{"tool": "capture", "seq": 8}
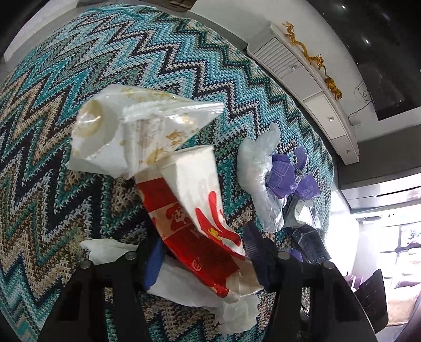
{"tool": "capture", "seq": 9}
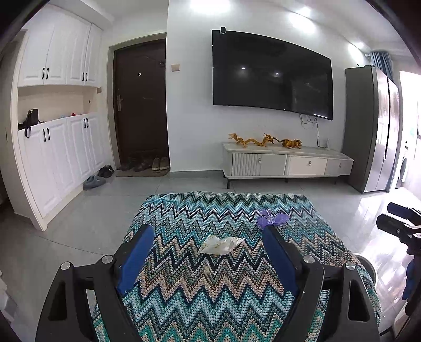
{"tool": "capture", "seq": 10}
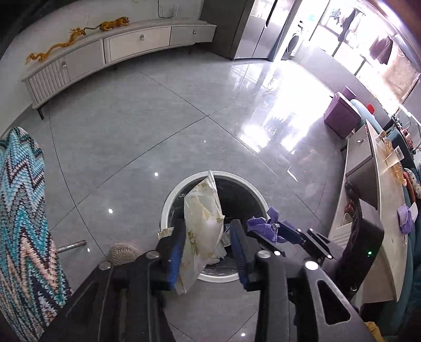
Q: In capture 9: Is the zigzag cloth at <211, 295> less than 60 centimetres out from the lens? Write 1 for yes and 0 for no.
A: 1
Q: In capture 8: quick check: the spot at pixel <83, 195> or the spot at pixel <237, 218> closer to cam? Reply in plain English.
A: The spot at pixel <83, 195> is in front.
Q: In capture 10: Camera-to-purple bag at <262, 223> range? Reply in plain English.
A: It's 19.4 centimetres away.
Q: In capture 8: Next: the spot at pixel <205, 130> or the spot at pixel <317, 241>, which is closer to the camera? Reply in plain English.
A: Pretty sure it's the spot at pixel <205, 130>.
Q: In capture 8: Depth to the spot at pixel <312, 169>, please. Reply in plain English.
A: The spot at pixel <312, 169> sits about 24.2 centimetres away.
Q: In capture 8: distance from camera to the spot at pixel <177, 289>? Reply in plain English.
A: About 9.2 centimetres.
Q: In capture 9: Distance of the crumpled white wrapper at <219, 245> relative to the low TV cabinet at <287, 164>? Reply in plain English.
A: Estimated: 147.9 centimetres.
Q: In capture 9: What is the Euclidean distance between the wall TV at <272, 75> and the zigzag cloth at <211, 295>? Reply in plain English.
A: 184.0 centimetres
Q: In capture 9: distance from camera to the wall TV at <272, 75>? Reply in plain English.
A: The depth is 132.1 centimetres.
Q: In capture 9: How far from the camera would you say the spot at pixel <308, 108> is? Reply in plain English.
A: Maybe 147.0 centimetres.
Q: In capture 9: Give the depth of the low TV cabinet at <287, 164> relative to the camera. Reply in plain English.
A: It's 152.6 centimetres away.
